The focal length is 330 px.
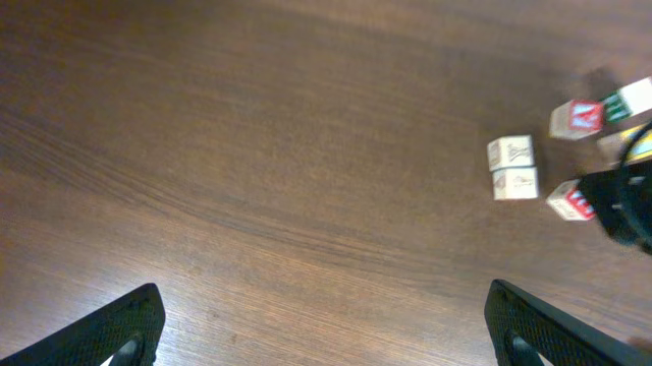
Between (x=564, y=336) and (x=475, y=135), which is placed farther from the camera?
(x=475, y=135)

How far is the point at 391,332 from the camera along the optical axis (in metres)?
0.35

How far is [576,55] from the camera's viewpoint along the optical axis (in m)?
0.37

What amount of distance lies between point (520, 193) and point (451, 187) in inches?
2.57

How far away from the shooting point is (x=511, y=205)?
1.160 ft

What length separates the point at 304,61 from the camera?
15.21 inches

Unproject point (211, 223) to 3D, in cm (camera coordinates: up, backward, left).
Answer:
(-4.5, -37.1, 13.0)

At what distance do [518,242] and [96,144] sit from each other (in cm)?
49.2

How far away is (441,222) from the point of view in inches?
14.03

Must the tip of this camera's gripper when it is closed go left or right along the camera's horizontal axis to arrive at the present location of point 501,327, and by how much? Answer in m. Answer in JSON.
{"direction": "right", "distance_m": 0.047}

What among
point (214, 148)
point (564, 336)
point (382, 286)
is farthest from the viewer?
point (214, 148)

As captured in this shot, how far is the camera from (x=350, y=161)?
0.37 m

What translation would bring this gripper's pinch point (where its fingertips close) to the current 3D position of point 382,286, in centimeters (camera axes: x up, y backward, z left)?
(-7.6, -25.7, -6.0)

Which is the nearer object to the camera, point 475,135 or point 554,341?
point 554,341

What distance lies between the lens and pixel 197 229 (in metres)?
0.37

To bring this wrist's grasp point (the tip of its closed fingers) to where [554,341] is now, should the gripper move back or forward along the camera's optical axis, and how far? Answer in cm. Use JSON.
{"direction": "back", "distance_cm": 2.7}

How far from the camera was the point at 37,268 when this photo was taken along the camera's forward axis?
37.8cm

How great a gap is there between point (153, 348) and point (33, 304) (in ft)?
1.36

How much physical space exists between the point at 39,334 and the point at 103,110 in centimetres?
26.7

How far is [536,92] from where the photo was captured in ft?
1.20

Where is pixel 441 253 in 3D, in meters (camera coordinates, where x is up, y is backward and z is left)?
(-0.075, -0.353, -0.123)

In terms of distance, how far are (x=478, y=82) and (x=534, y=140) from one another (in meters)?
0.09

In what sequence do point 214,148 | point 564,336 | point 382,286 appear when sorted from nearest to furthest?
point 564,336, point 382,286, point 214,148

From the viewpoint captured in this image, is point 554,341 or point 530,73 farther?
point 530,73

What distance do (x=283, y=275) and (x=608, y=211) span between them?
0.30 m

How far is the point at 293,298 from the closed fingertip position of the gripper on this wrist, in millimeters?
279

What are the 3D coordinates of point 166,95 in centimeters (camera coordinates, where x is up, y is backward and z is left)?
(10.6, -39.2, 19.1)
